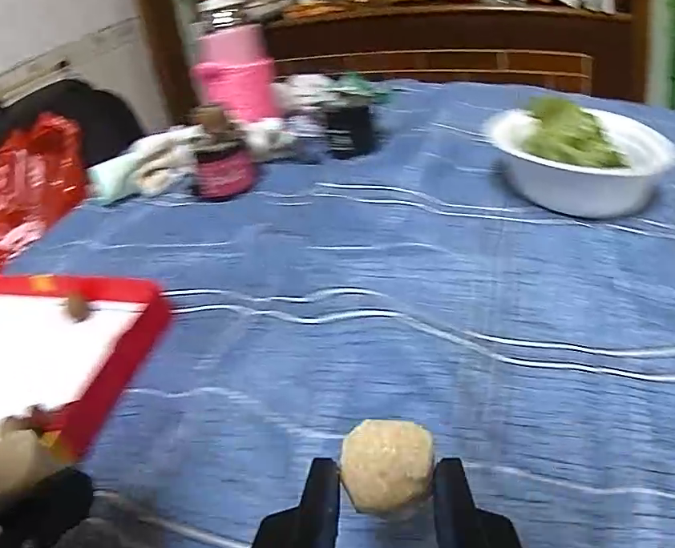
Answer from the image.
Along the camera's viewing axis, the spot at pixel x=26, y=392 is 27.5cm out.
Along the camera's viewing axis, the spot at pixel x=252, y=457 is 20.8cm out.
Along the camera's viewing axis, the spot at pixel x=301, y=83 is 61.9cm out.
Along the camera's viewing axis, the spot at pixel x=43, y=489 is 12.3cm out.
Along the camera's viewing axis, the spot at pixel x=628, y=26 is 87.1cm out.
Along the camera's viewing axis, the spot at pixel x=121, y=142 is 139.4cm out.
